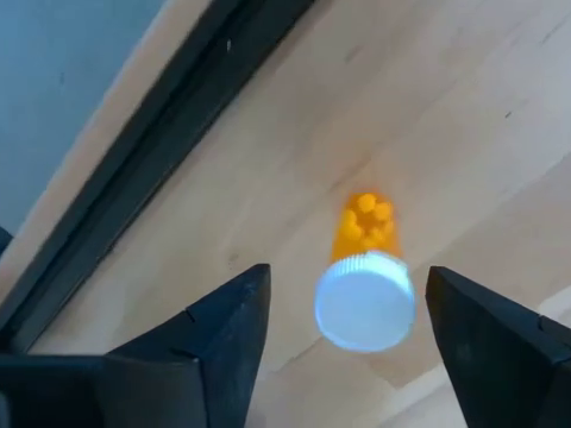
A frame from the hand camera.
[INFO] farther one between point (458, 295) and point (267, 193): point (267, 193)
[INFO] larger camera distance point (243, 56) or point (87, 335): point (87, 335)
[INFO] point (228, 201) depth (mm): 172
